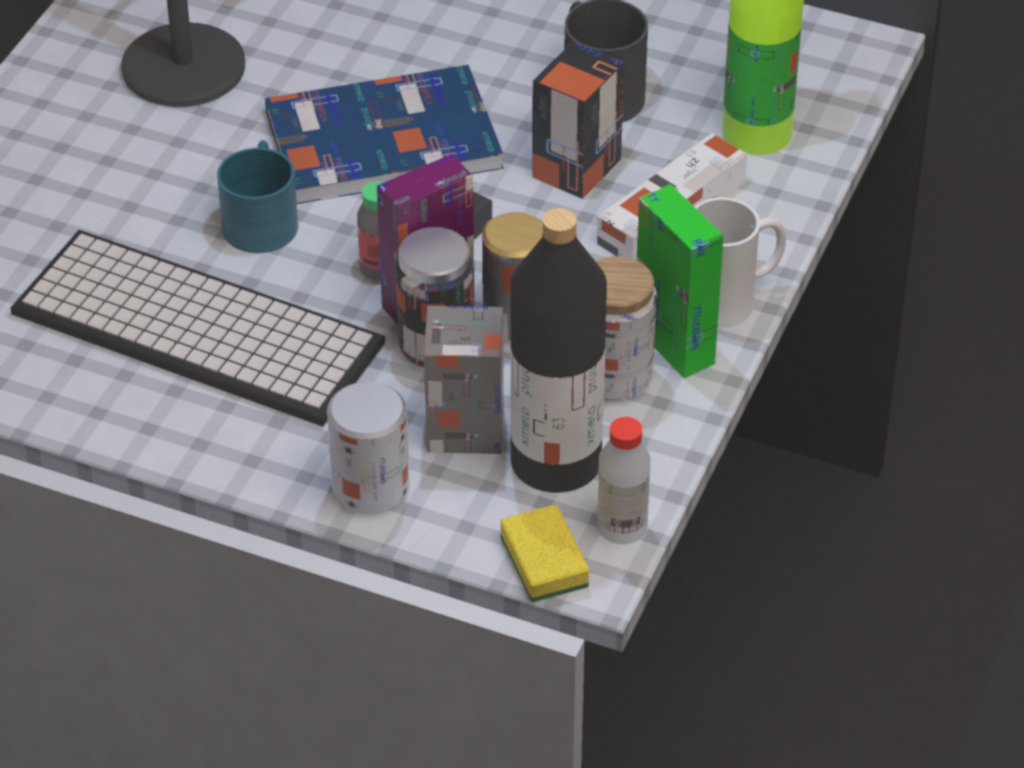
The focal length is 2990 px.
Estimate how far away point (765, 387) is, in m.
3.812
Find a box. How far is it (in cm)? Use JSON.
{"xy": [681, 277], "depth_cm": 287.0}
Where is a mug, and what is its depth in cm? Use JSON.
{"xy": [258, 199], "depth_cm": 303.0}
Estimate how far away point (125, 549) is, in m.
2.686
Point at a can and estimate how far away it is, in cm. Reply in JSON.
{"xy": [368, 447], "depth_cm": 275.8}
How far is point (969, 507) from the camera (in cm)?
380.6
